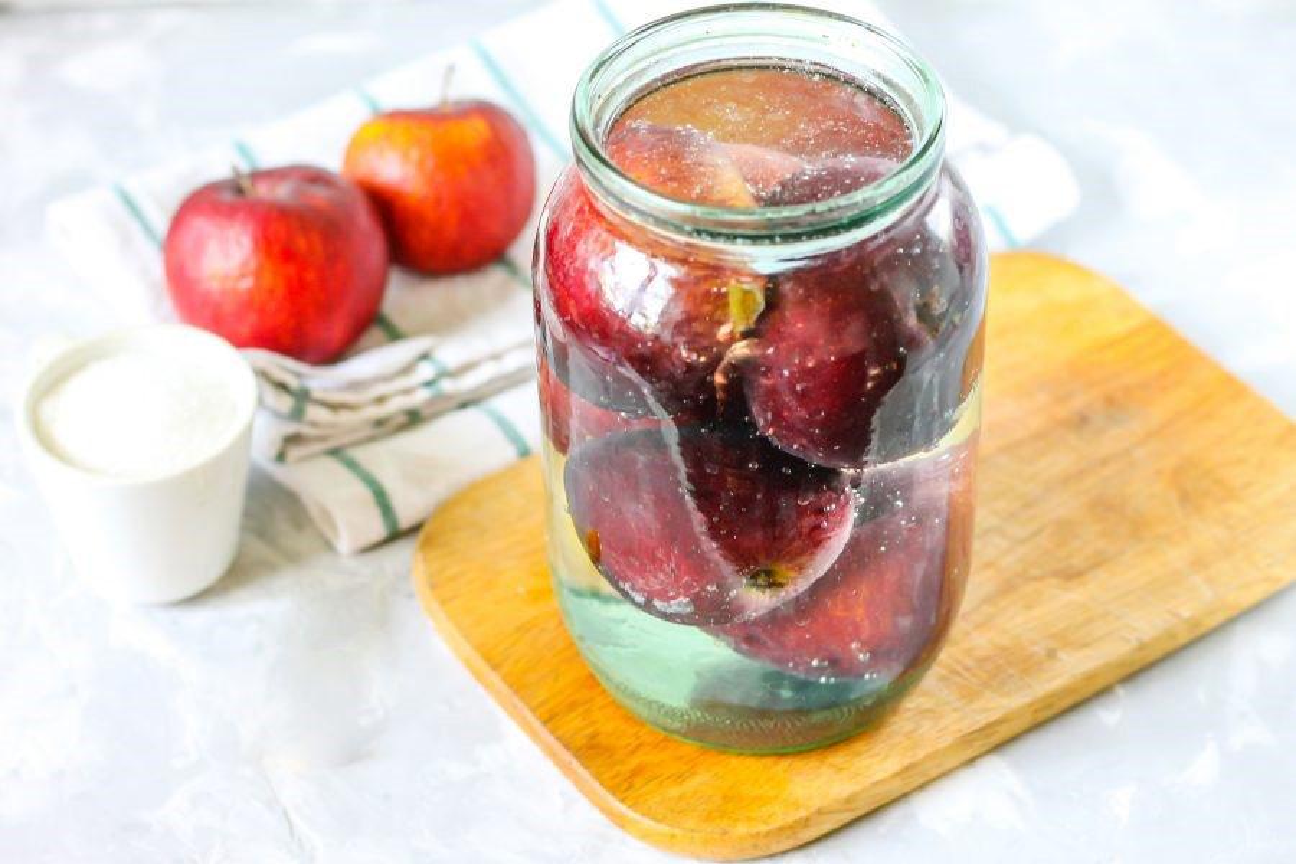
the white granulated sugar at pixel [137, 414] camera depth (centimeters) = 81.1
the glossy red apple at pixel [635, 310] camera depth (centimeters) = 69.0
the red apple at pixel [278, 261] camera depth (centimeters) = 88.0
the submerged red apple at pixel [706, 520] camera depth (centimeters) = 70.8
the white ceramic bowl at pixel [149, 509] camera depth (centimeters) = 80.3
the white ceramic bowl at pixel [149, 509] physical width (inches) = 3.1
